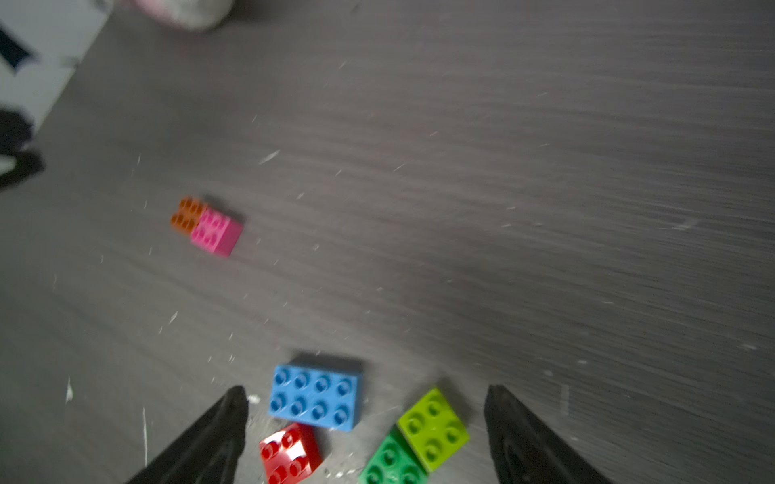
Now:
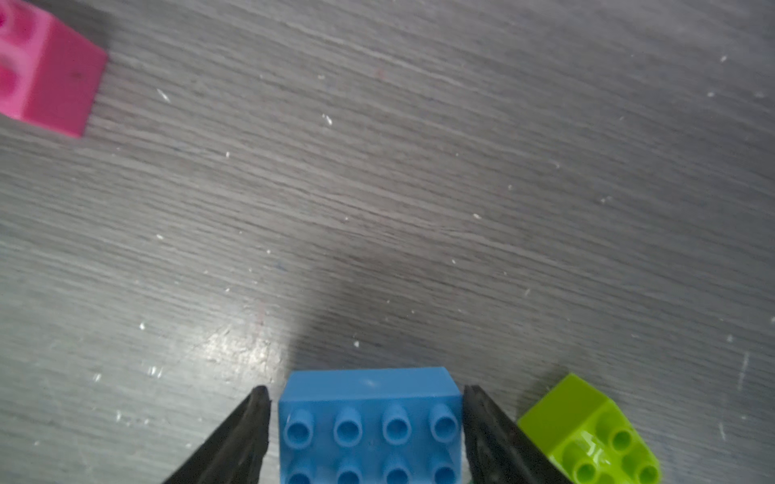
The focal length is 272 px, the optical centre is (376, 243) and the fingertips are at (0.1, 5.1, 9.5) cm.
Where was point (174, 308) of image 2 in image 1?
[245, 327]
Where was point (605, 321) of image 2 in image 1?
[456, 352]
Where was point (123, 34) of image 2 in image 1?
[249, 220]
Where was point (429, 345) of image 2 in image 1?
[352, 357]
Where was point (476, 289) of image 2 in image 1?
[379, 327]
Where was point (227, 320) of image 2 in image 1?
[263, 334]
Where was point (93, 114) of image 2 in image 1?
[234, 248]
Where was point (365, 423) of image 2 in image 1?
[309, 379]
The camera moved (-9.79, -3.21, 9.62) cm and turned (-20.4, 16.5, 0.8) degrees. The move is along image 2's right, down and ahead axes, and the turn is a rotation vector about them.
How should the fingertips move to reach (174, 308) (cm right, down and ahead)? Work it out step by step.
In image 1: (245, 327)
Lens distortion: small, but non-square pixels can throw off triangulation
Depth by eye ≈ 10.4 cm
Right of the camera ≈ -7.8 cm
Down from the camera ≈ 2.3 cm
From the fingertips = (right, down, depth) − fingertips = (-7.8, 2.3, 10.4) − (0.1, 5.1, 9.5) = (-7.9, -2.8, 0.9) cm
Would the fingertips close on that exact spot? no
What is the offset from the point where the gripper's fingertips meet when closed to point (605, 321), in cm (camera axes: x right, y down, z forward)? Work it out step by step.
In image 1: (456, 352)
Lens distortion: small
Corrected for the turn = (456, 352) rotated by (20.4, -16.5, -0.8) degrees = (373, 247)
Parallax in x = 373 − 605 = -232 px
Pixels from centre = 373 − 376 = -3 px
Depth = (focal length × move right − pixels from centre × move ahead) / parallax = (272 × (-9.79) − (-3) × 9.62) / (-232) = (-2662.88 − (-28.86)) / (-232) = -2634.02 / (-232) = 11.4 cm
Right of the camera ≈ 9.7 cm
Down from the camera ≈ 3.0 cm
From the fingertips = (right, down, depth) − fingertips = (9.7, 3.0, 11.4) − (0.1, 5.1, 9.5) = (9.6, -2.1, 1.9) cm
Would the fingertips close on that exact spot? no
